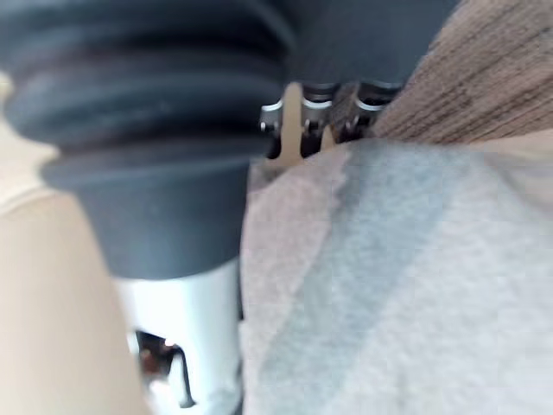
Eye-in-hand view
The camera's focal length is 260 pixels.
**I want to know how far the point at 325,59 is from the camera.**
About 74 mm from the camera.

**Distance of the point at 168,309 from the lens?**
The camera is 76 mm from the point at 168,309.

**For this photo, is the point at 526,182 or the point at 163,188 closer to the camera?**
Pretty sure it's the point at 163,188.

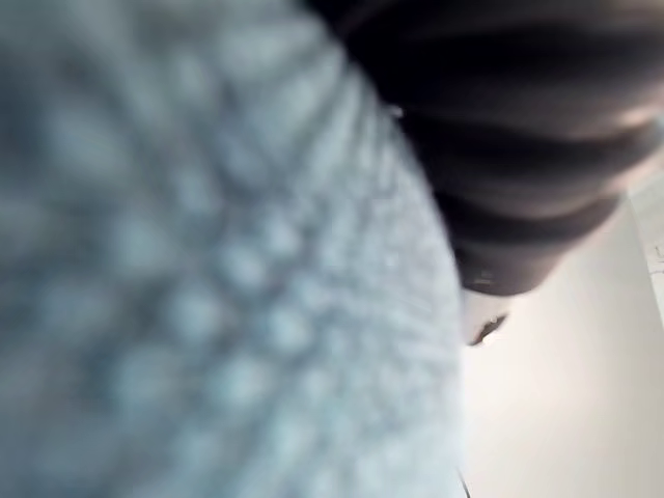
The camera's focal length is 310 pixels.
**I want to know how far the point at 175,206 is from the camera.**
About 39 mm from the camera.

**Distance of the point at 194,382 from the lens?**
The camera is 52 mm from the point at 194,382.

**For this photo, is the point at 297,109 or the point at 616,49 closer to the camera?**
Pretty sure it's the point at 297,109.

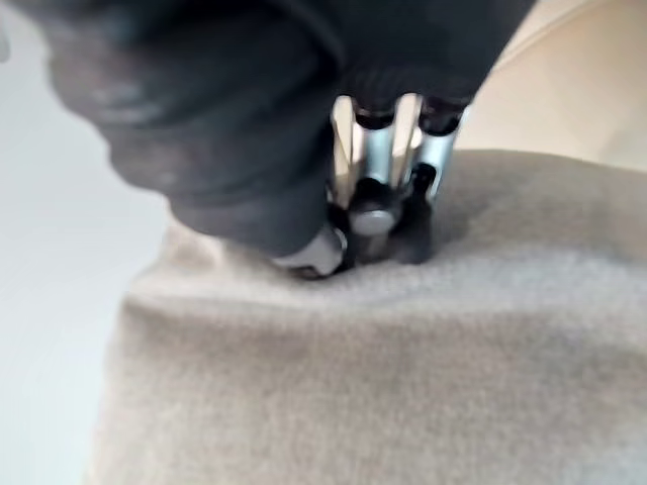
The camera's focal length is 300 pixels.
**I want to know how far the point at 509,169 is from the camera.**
About 122 mm from the camera.

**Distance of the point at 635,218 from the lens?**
The camera is 106 mm from the point at 635,218.

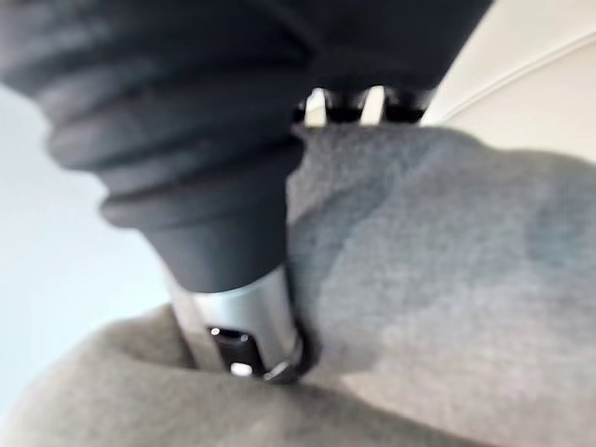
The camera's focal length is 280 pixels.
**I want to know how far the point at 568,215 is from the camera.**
About 78 mm from the camera.

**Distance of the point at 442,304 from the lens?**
The camera is 90 mm from the point at 442,304.

